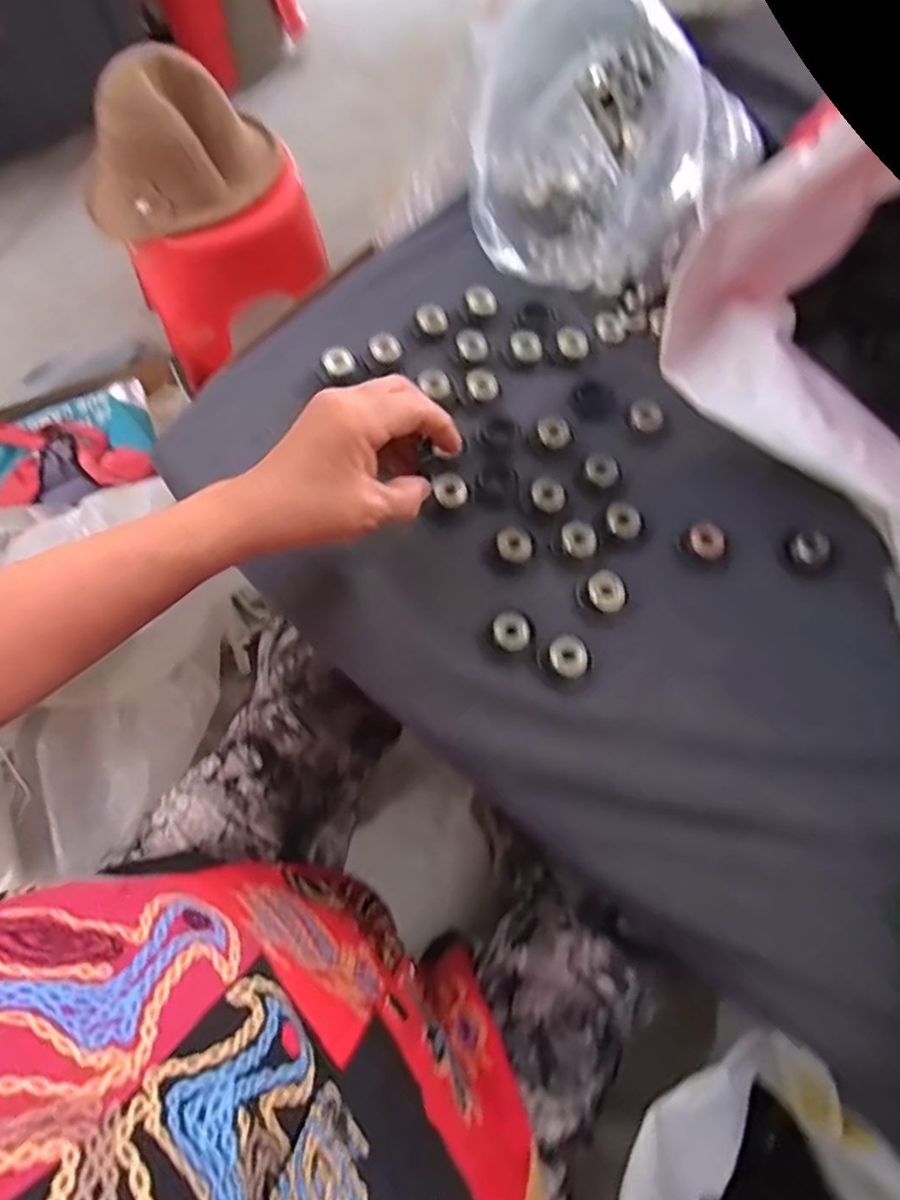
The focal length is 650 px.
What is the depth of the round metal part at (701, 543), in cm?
42.0
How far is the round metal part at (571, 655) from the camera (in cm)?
38.8
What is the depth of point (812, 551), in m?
0.408
